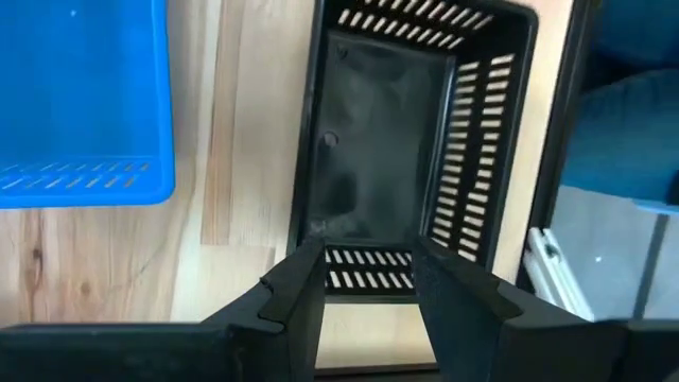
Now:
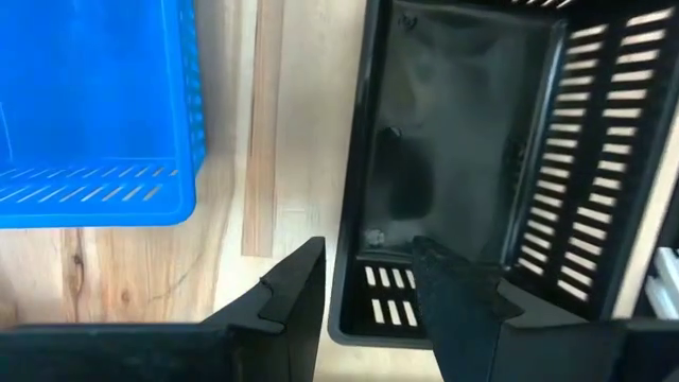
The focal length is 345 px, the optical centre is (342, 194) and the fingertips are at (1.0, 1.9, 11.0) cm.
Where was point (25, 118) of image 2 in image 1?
out of view
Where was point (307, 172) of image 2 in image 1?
[259, 171]
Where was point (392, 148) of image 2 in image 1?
[329, 152]
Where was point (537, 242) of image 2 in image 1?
[443, 223]
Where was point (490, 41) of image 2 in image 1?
[402, 70]
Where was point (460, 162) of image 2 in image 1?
[383, 164]
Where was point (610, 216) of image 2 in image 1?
[487, 197]
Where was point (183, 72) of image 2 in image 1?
[169, 82]
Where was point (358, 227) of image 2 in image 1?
[304, 217]
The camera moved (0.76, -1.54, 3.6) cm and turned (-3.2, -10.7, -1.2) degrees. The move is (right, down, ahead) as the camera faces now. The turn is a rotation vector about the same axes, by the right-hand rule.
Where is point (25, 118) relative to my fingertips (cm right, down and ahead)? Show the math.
In image 1: out of view, so can't triangulate
Depth by eye ~ 15.3 cm
Right of the camera = (x - centre x) * depth / focal length = (25 - 342) * 15.3 / 345 = -14.1 cm
Down from the camera = (y - centre y) * depth / focal length = (118 - 194) * 15.3 / 345 = -3.4 cm
From the fingertips = (right, down, depth) - fingertips = (-14.1, -3.4, 15.3) - (1.0, 1.9, 11.0) = (-15.1, -5.3, 4.3) cm
Is that point where the fingertips would close? no
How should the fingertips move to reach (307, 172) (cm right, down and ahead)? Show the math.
In image 1: (259, 171)
Lens distortion: small
Corrected for the turn = (259, 171) rotated by (3.2, 10.7, 1.2) degrees = (325, 151)
Shift in y = 151 - 172 = -21 px
Pixels from centre = 151 - 194 = -43 px
Depth = (focal length * move down - pixels from centre * move ahead) / shift = (345 * (-1.54) - (-43) * 3.6) / (-21) = (-531.3 - (-154.8)) / (-21) = -376.5 / (-21) = 17.9 cm
Right of the camera = (x - centre x) * depth / focal length = (307 - 342) * 17.9 / 345 = -1.8 cm
Down from the camera = (y - centre y) * depth / focal length = (172 - 194) * 17.9 / 345 = -1.1 cm
From the fingertips = (right, down, depth) - fingertips = (-1.8, -1.1, 17.9) - (1.0, 1.9, 11.0) = (-2.8, -3.0, 6.9) cm
Is that point where the fingertips would close? no
